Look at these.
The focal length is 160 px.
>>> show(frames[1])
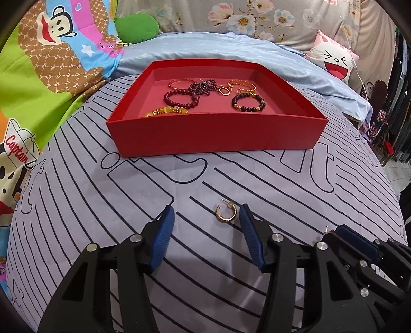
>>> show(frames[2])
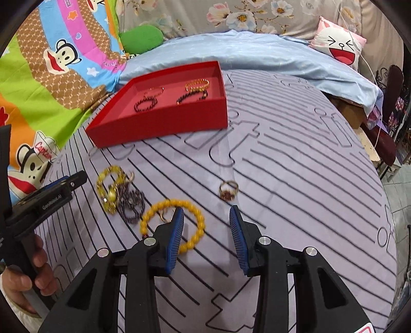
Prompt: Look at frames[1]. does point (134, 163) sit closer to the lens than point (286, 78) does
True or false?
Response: true

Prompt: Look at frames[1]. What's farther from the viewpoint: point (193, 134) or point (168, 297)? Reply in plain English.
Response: Point (193, 134) is deeper.

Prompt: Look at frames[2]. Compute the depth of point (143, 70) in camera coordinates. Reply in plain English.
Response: 18.7 inches.

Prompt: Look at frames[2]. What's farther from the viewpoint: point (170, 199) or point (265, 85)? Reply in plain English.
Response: Farther: point (265, 85)

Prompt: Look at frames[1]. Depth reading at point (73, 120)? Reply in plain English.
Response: Close to 8.4 inches.

